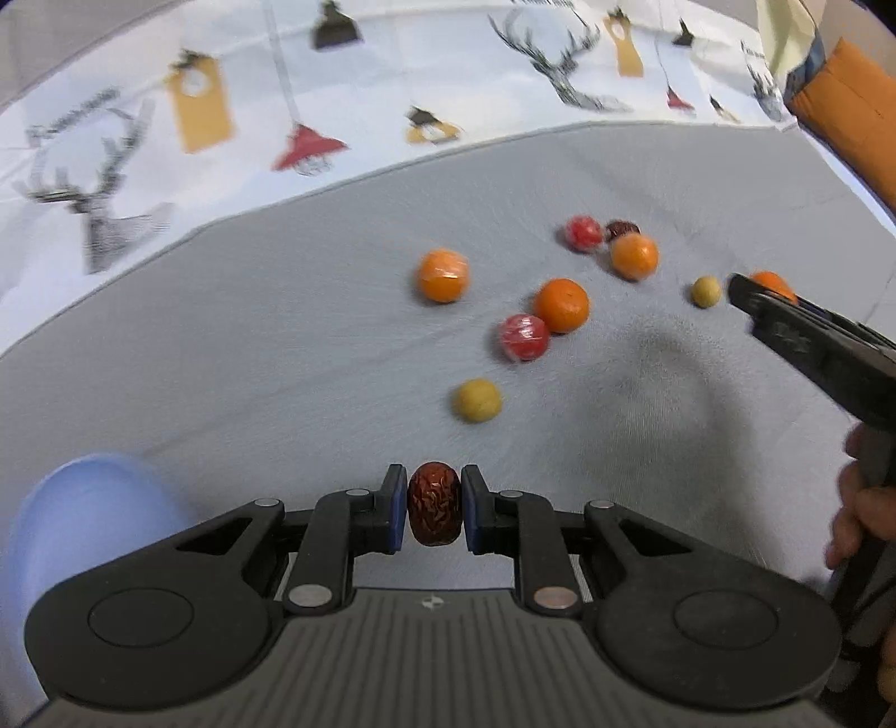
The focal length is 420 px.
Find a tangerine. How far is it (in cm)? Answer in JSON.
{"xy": [561, 302], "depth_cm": 26.0}
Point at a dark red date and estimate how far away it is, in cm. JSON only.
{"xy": [434, 489], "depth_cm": 12.7}
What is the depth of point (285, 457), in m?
0.227
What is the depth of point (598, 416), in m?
0.240
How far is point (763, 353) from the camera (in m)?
0.261
